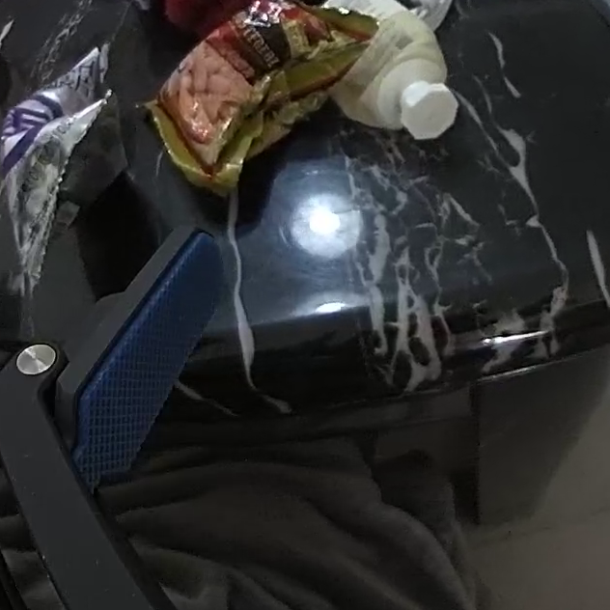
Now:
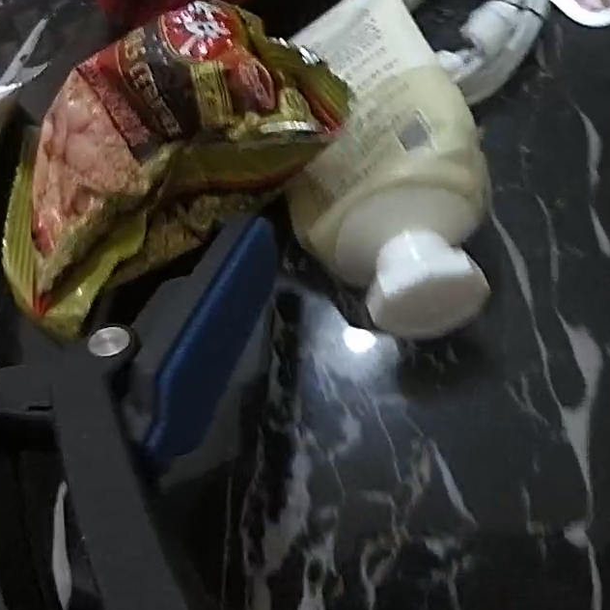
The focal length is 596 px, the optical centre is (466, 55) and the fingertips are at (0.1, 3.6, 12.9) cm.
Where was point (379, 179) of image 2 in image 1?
[389, 65]
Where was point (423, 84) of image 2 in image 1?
[402, 19]
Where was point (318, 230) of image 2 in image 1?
[360, 101]
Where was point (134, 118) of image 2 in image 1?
[244, 62]
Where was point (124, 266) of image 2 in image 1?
[255, 144]
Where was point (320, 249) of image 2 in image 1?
[362, 113]
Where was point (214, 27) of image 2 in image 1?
[285, 5]
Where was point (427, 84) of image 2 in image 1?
[404, 19]
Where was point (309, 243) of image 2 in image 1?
[355, 113]
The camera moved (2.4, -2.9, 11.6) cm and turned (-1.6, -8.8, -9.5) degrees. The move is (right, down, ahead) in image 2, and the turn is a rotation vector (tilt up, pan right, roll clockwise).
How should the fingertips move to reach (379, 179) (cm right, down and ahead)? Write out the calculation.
In image 1: (389, 65)
Lens distortion: small
Without the rotation = (389, 65) rotated by (1.6, 8.8, 9.5) degrees = (481, 43)
Disparity in y = 43 - 179 = -136 px
Pixels from centre = 43 - 55 = -12 px
Depth = (focal length * move down - pixels from centre * move ahead) / disparity = (596 * (-2.9) - (-12) * 11.6) / (-136) = (-1728.4 - (-139.2)) / (-136) = -1589.2 / (-136) = 11.7 cm
Right of the camera = (x - centre x) * depth / focal length = (379 - 466) * 11.7 / 596 = -1.7 cm
Down from the camera = (y - centre y) * depth / focal length = (179 - 55) * 11.7 / 596 = 2.4 cm
From the fingertips = (right, down, depth) - fingertips = (-1.7, 2.4, 11.7) - (0.1, 3.6, 12.9) = (-1.8, -1.2, -1.2) cm
Would the fingertips close on that exact spot? maybe
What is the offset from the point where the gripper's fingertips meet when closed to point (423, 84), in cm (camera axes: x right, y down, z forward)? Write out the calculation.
In image 1: (402, 19)
Lens distortion: small
Without the rotation = (402, 19) rotated by (1.6, 8.8, 9.5) degrees = (502, 0)
Disparity in y = 0 - 84 = -84 px
Pixels from centre = 0 - 55 = -55 px
Depth = (focal length * move down - pixels from centre * move ahead) / disparity = (596 * (-2.9) - (-55) * 11.6) / (-84) = (-1728.4 - (-638)) / (-84) = -1090.4 / (-84) = 13.0 cm
Right of the camera = (x - centre x) * depth / focal length = (423 - 466) * 13.0 / 596 = -0.9 cm
Down from the camera = (y - centre y) * depth / focal length = (84 - 55) * 13.0 / 596 = 0.6 cm
From the fingertips = (right, down, depth) - fingertips = (-0.9, 0.6, 13.0) - (0.1, 3.6, 12.9) = (-1.0, -3.0, 0.1) cm
Would the fingertips close on that exact spot? no
